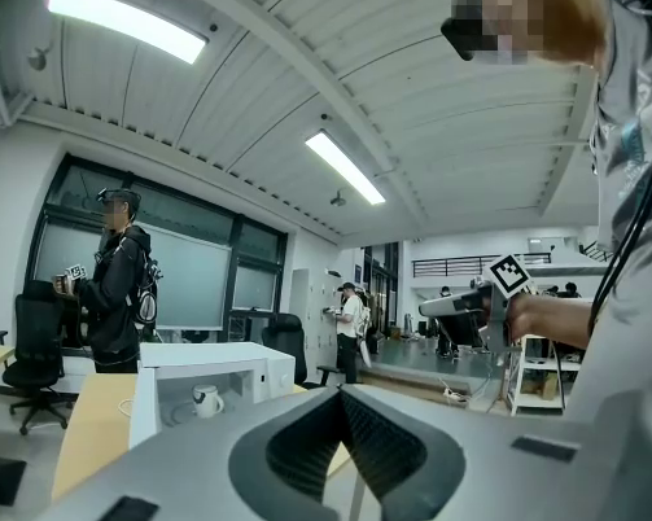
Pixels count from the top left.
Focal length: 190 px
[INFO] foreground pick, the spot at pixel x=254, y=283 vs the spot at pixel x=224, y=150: the spot at pixel x=224, y=150
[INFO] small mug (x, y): x=204, y=402
